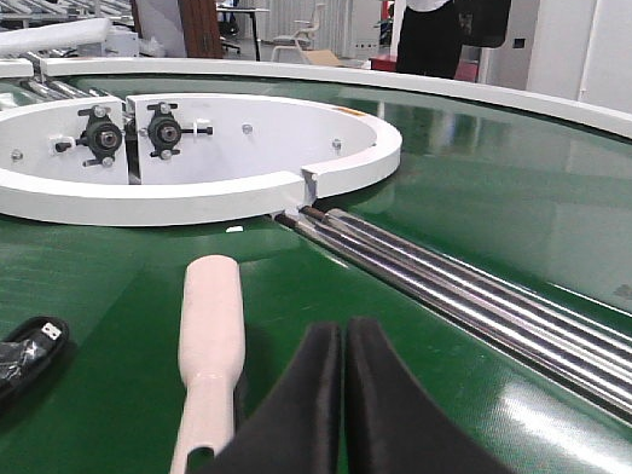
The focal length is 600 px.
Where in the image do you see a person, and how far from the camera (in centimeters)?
[435, 5], 301.7 centimeters

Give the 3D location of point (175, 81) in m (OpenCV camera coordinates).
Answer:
(-0.356, -0.398, 1.533)

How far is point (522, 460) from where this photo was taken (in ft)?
1.130

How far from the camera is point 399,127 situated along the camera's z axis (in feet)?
3.751

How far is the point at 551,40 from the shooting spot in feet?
11.013

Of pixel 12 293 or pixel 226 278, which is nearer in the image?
pixel 226 278

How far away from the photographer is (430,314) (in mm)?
490

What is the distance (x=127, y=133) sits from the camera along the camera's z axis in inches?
42.43

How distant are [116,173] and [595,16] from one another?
9.790 ft

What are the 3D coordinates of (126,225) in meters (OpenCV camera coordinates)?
(-0.194, -0.012, 0.623)

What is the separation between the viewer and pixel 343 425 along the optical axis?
104 mm

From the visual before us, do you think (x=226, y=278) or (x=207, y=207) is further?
(x=207, y=207)

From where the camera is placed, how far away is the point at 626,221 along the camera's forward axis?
70.6 centimetres

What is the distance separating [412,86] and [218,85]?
19.82 inches

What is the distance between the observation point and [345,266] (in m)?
0.568

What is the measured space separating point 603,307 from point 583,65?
3.191m

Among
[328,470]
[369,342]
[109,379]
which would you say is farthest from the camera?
[109,379]

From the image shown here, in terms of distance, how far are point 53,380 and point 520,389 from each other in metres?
0.304
